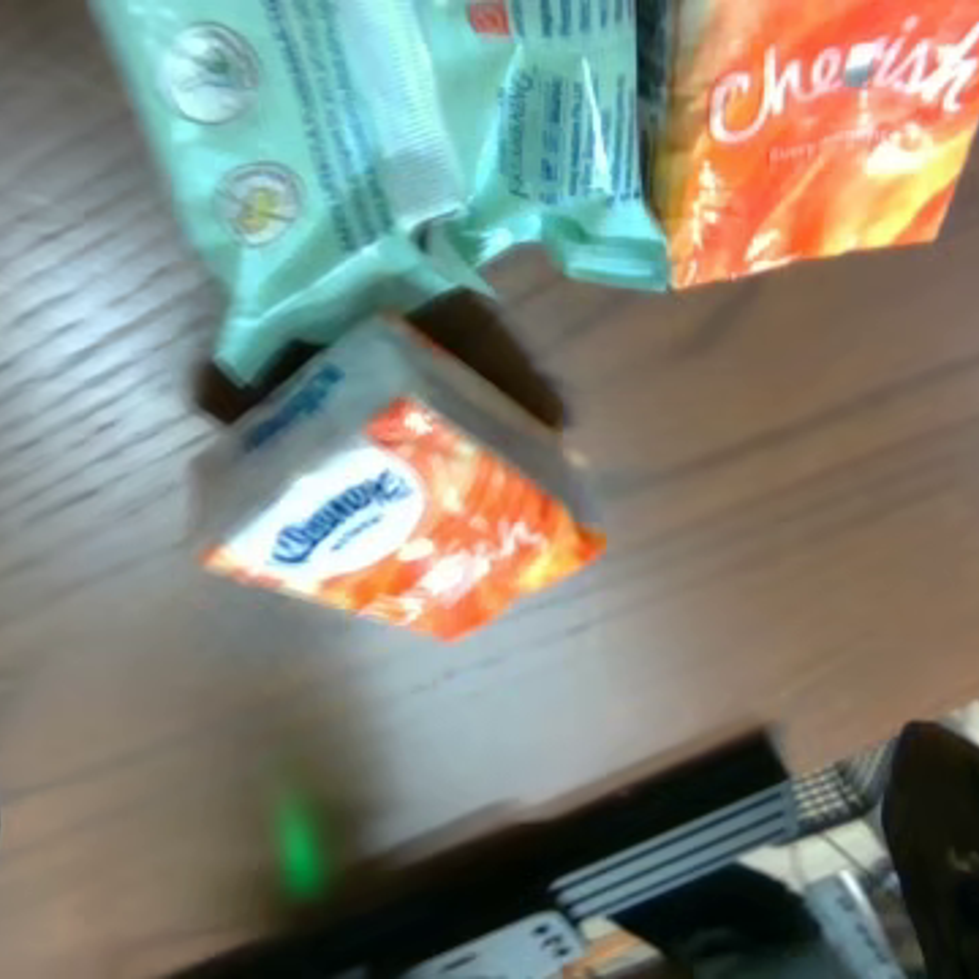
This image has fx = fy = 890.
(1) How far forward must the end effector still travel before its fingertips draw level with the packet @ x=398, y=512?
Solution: In the gripper's forward direction, the gap from the tips to the packet @ x=398, y=512 measures 6.8 cm.
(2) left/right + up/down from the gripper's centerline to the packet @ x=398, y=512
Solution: To aim the arm at the packet @ x=398, y=512, jog it 0.5 cm left and 0.2 cm up.
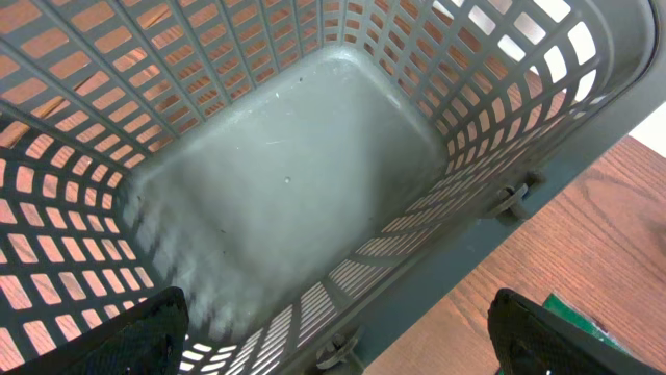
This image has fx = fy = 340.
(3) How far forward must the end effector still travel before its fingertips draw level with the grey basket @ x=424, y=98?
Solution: In the gripper's forward direction, the gap from the tips to the grey basket @ x=424, y=98 measures 33.1 cm.
